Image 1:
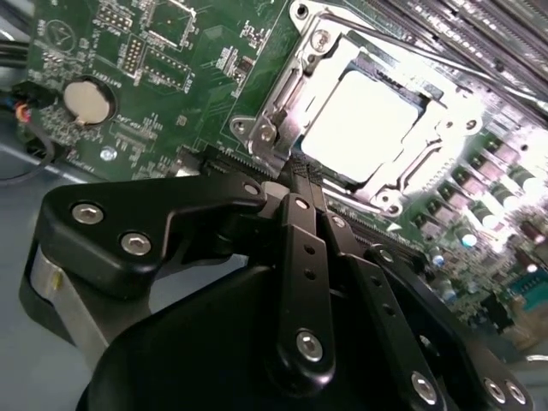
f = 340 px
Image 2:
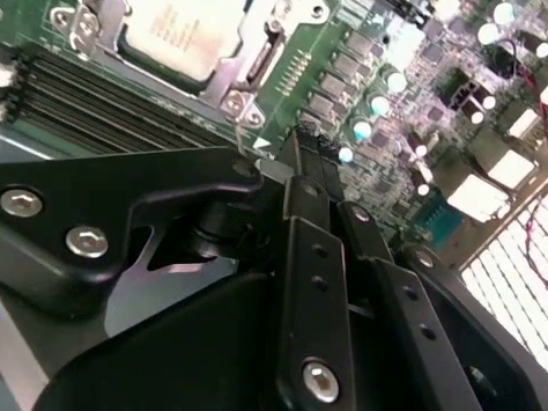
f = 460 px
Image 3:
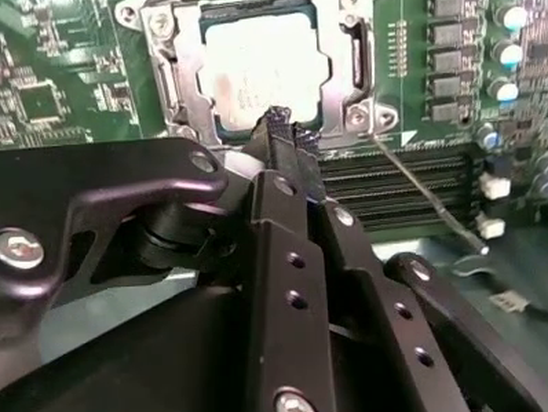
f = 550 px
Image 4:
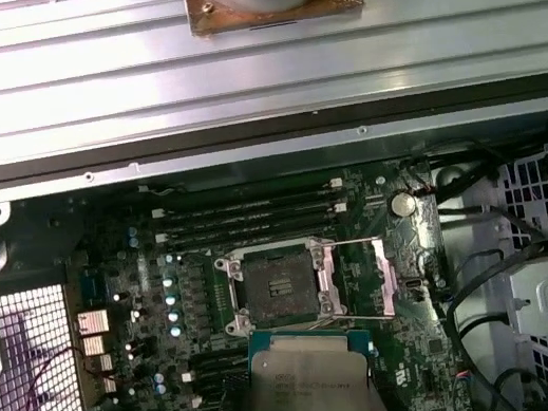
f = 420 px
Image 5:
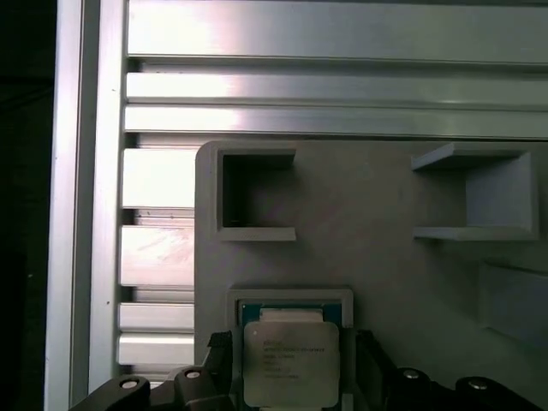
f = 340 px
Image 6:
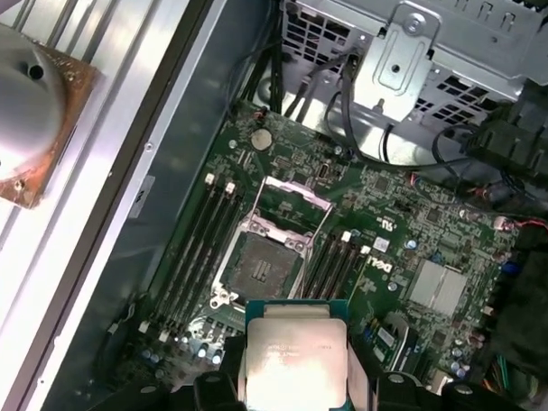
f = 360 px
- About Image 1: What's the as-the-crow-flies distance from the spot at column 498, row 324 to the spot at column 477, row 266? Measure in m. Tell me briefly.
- roughly 0.038 meters
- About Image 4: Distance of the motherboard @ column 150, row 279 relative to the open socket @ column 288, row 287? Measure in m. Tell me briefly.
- Close to 0.117 meters.
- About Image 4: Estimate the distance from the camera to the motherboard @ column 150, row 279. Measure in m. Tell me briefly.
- Depth: 0.354 meters.
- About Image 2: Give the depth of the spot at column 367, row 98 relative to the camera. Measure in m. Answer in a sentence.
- I'd say 0.208 meters.
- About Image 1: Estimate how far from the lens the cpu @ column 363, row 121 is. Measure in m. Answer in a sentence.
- It's 0.151 meters away.
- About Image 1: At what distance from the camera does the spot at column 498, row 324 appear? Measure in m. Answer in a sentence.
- I'd estimate 0.207 meters.
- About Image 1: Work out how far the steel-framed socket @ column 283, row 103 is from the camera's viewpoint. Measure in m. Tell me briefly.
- Looks like 0.150 meters.
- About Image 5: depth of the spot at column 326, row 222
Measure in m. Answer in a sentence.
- Its depth is about 0.169 meters.
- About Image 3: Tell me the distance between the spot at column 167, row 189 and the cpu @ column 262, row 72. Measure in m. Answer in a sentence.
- That's roughly 0.115 meters.
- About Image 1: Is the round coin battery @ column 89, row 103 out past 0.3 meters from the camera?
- No.
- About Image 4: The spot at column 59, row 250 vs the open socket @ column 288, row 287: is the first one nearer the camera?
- Yes.
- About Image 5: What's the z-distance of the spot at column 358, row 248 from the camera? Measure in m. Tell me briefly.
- Roughly 0.168 meters.
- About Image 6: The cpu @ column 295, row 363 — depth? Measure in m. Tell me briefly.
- About 0.150 meters from the camera.
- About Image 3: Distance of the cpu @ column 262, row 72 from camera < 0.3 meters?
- Yes.
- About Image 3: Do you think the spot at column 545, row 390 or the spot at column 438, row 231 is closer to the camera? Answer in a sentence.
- I'd say the spot at column 545, row 390.
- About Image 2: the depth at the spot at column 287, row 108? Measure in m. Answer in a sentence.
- I'd say 0.213 meters.
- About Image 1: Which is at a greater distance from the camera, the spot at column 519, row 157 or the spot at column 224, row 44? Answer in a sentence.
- The farther one is the spot at column 519, row 157.
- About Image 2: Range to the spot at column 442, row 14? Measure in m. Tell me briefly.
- 0.173 meters.
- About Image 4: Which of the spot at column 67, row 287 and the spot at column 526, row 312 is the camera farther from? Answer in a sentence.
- The spot at column 67, row 287 is deeper.
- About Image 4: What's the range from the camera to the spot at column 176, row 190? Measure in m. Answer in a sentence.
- The depth is 0.352 meters.
